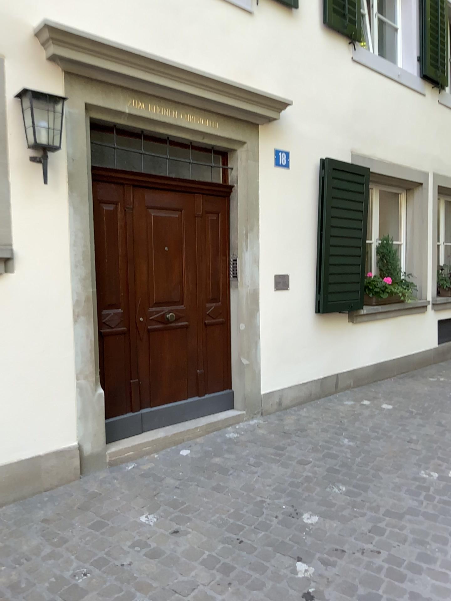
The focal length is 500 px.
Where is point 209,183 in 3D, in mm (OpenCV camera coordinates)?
(-146, -970, 4195)

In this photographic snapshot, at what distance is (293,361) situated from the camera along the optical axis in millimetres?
4840

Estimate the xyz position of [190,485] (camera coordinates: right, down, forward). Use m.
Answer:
(-0.23, 1.18, 3.16)

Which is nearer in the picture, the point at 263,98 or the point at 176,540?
the point at 176,540

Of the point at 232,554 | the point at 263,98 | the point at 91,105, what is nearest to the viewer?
the point at 232,554

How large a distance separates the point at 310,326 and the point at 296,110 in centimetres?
208

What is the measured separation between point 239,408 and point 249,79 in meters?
2.85

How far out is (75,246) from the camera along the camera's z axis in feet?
10.7

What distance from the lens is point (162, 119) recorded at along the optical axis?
3.66 metres

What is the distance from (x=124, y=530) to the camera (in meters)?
2.66

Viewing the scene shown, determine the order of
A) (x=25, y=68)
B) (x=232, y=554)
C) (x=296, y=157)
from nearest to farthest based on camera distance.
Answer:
(x=232, y=554) < (x=25, y=68) < (x=296, y=157)

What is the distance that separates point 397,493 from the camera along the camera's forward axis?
3.07m

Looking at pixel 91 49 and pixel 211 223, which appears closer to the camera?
pixel 91 49

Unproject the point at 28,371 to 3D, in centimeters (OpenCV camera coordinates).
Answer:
(-121, 44, 305)

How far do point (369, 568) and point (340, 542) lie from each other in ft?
0.73

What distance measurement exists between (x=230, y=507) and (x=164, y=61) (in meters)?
2.94

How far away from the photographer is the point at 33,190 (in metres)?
3.03

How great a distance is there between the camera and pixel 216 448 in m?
3.74

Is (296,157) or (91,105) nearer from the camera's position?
(91,105)

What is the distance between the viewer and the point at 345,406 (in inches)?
186

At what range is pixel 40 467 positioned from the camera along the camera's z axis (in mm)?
3090

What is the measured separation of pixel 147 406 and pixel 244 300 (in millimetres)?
1242

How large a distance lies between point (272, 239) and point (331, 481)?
216 cm
